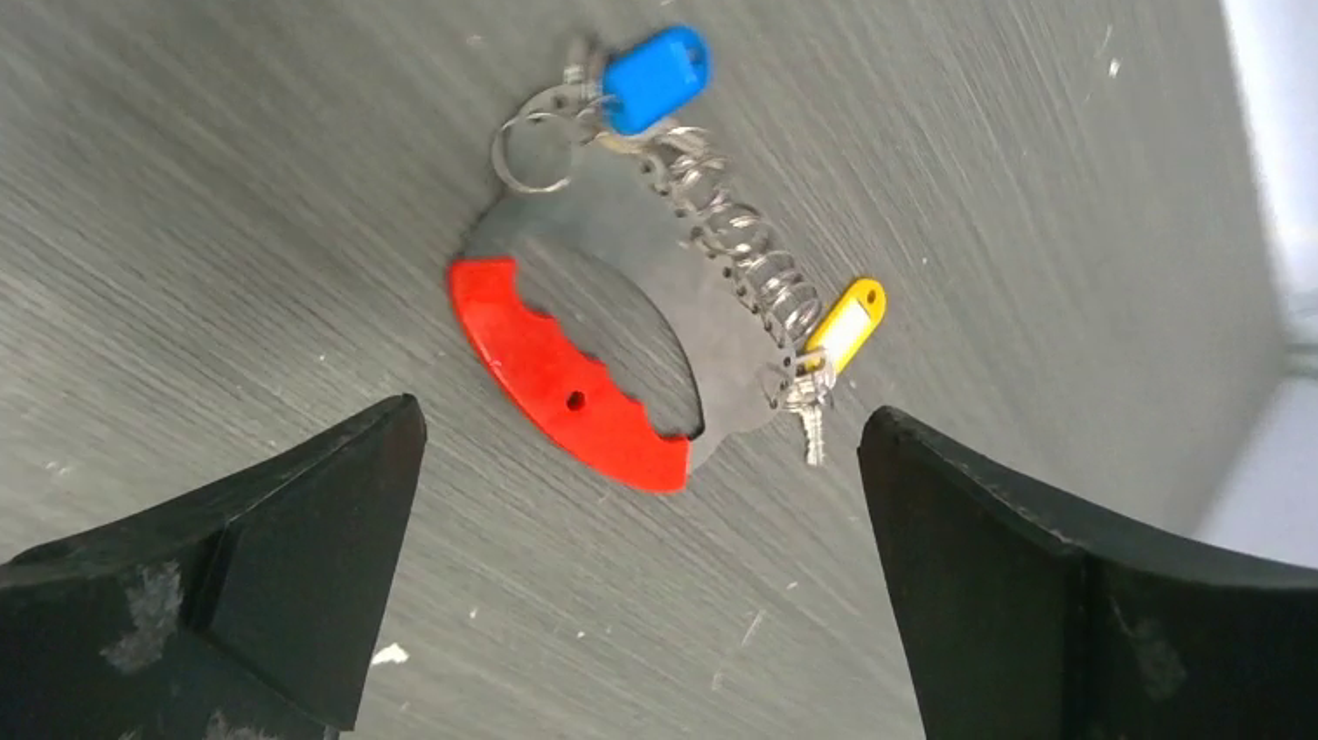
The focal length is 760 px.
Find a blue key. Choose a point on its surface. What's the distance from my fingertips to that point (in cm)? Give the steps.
Where the fingertips would meet: pixel (637, 423), depth ≈ 14.9 cm
Blue key: pixel (653, 79), depth ≈ 22.4 cm
Ahead = object depth − fingertip depth = 22.4 − 14.9 = 7.5 cm
Right of the fingertips ≈ 0.3 cm
Down from the fingertips ≈ -9.3 cm
Total distance = √(ahead² + right² + down²) = √(7.5² + 0.3² + (-9.3)²) = 12.0 cm
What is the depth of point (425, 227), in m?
0.20
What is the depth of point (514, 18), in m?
0.21
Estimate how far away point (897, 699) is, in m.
0.40
